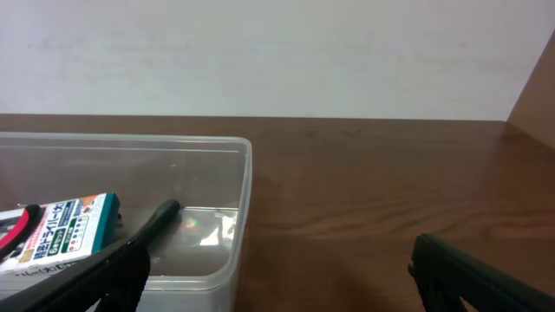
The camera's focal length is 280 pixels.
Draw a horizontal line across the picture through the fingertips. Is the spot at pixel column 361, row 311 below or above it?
In the picture, the spot at pixel column 361, row 311 is below the fingertips.

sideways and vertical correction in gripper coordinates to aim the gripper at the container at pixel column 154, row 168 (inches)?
Go 5.6 inches left and 3.2 inches down.

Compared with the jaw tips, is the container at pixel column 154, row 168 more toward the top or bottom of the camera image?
The container at pixel column 154, row 168 is closer to the top edge than the jaw tips.

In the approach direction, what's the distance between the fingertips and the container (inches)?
8.7 inches in the pointing direction.

